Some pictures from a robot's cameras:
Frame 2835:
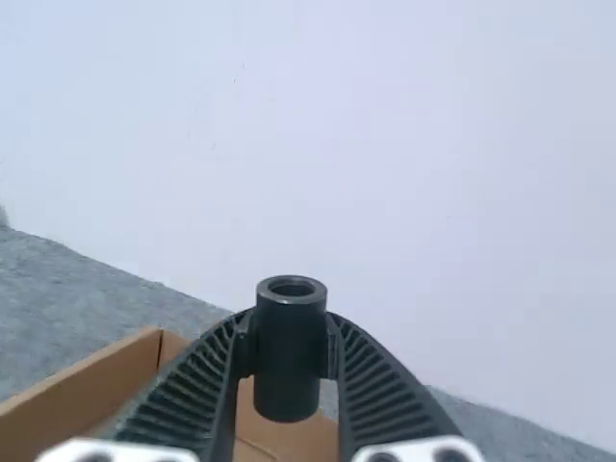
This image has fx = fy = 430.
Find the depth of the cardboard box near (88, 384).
215 mm
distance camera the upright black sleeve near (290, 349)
110 mm
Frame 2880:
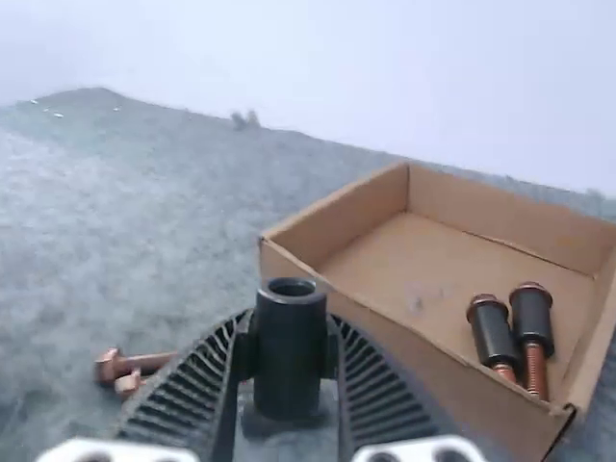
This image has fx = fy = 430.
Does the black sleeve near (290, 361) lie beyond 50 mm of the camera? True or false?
True
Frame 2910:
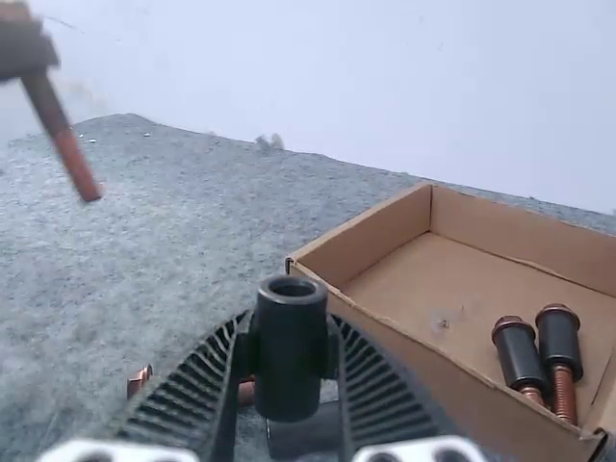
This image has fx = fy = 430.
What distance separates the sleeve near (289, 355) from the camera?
110 mm
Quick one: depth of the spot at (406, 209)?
311 mm
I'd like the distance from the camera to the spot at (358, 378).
93 mm
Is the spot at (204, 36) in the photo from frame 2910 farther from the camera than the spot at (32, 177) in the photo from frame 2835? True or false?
True
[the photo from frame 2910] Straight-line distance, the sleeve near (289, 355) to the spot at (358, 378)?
23 mm
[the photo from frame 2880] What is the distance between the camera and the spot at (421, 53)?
409 mm
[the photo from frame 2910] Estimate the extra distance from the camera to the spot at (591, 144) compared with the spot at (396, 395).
292 mm
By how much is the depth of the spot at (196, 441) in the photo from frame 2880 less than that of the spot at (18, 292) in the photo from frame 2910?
195 mm
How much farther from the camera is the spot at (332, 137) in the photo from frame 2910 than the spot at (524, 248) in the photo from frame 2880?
211 mm
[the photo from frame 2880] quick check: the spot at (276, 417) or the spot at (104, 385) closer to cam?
The spot at (276, 417)
